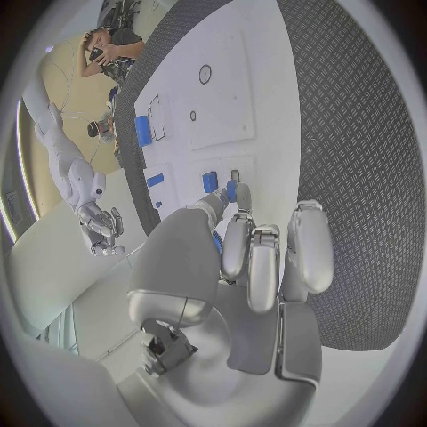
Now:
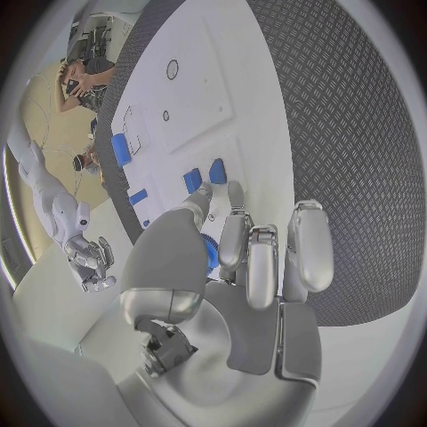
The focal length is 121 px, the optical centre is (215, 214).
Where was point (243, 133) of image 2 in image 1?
[260, 155]
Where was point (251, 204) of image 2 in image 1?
[259, 214]
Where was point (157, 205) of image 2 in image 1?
[171, 192]
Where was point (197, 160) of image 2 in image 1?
[216, 165]
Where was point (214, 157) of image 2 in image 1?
[232, 167]
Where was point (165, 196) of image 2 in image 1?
[181, 186]
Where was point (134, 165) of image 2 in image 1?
[154, 149]
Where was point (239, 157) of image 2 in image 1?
[254, 174]
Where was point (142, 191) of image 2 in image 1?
[159, 176]
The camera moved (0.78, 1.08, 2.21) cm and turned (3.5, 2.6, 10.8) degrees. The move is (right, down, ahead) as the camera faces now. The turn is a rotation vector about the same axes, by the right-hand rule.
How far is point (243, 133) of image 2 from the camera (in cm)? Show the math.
Same point in image 1: (260, 155)
Lens distortion: too large to triangulate
Estimated depth: about 11.4 cm
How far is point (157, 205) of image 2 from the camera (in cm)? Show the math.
Same point in image 1: (171, 192)
Lens distortion: too large to triangulate
Estimated depth: about 22.9 cm
